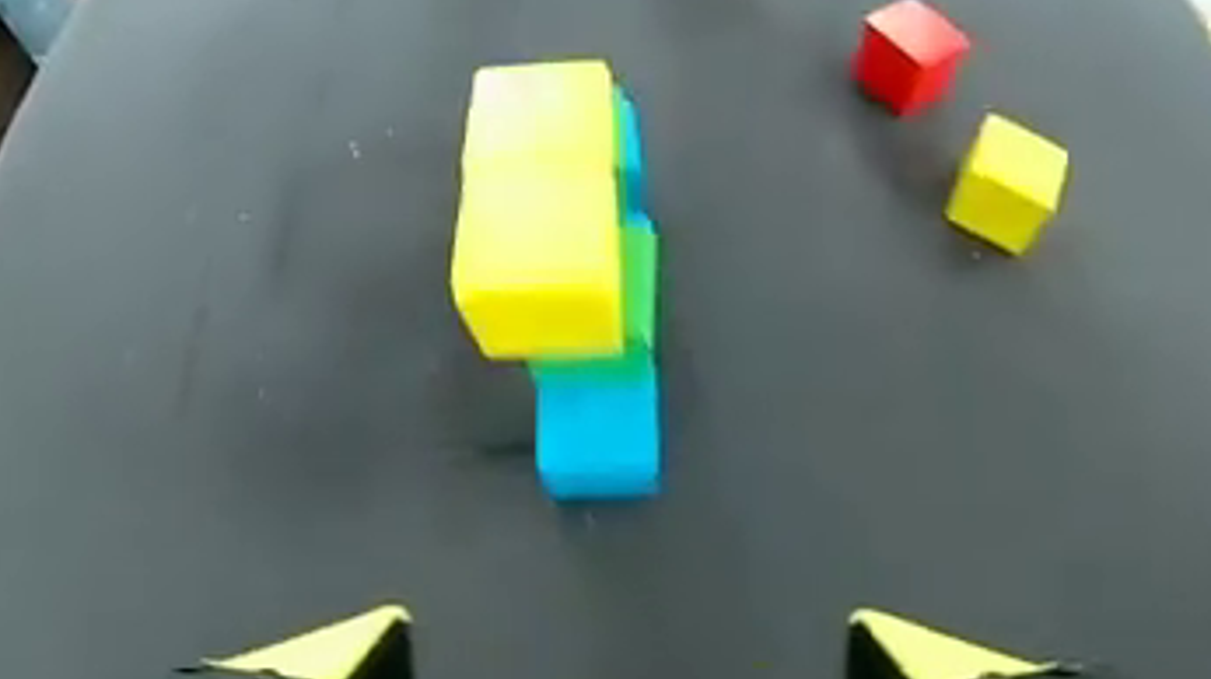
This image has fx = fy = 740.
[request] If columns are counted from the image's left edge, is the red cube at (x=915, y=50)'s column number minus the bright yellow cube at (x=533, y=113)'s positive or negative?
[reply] positive
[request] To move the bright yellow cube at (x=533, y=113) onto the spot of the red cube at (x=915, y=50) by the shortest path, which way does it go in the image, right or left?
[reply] right
